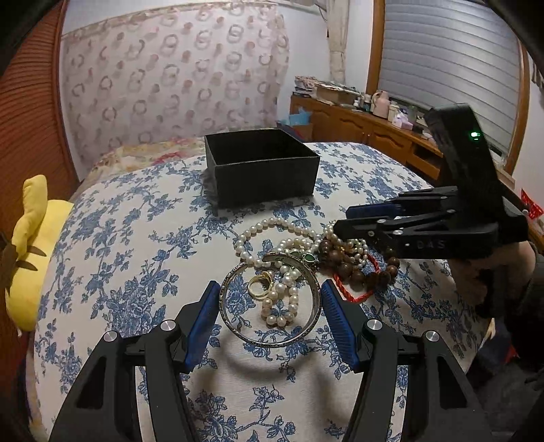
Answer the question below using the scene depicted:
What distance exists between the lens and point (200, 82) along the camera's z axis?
1.547 m

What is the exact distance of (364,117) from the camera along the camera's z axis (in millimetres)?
1321

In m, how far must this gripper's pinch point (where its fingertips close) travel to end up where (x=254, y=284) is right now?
0.044

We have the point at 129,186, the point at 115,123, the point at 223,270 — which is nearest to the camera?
the point at 223,270

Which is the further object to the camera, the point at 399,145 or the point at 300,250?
the point at 399,145

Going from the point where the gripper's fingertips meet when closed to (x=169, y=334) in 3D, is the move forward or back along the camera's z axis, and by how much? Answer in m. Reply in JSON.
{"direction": "back", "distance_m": 0.064}

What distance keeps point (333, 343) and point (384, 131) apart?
1.540 m

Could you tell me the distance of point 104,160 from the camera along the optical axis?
3.053 feet

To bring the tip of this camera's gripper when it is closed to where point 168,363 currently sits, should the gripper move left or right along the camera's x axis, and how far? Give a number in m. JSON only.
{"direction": "left", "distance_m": 0.034}

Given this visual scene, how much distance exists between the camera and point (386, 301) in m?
0.161

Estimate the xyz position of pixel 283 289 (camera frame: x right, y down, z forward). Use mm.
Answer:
(9, 46, 162)

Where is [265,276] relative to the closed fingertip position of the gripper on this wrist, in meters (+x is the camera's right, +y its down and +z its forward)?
(-0.005, 0.002, 0.039)

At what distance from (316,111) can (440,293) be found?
2.033m

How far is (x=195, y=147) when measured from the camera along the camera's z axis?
45.60 inches

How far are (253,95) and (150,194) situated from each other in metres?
2.081

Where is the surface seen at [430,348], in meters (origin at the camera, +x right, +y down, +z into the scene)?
(0.059, 0.043, 0.051)

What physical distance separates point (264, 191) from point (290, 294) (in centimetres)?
13.1

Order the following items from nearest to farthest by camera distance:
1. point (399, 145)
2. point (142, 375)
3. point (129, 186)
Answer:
point (142, 375), point (129, 186), point (399, 145)

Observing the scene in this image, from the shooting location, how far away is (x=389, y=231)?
143mm

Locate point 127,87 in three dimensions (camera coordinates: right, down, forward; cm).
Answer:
(-132.0, -131.4, 122.0)

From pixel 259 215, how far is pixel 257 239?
0.038 meters

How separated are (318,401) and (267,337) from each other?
0.200 feet

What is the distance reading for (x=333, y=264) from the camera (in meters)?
0.177

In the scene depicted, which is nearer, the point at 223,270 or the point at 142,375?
the point at 142,375

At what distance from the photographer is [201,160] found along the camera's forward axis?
1.139ft

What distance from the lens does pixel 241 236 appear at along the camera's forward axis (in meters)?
0.204

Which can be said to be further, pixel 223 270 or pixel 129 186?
pixel 129 186
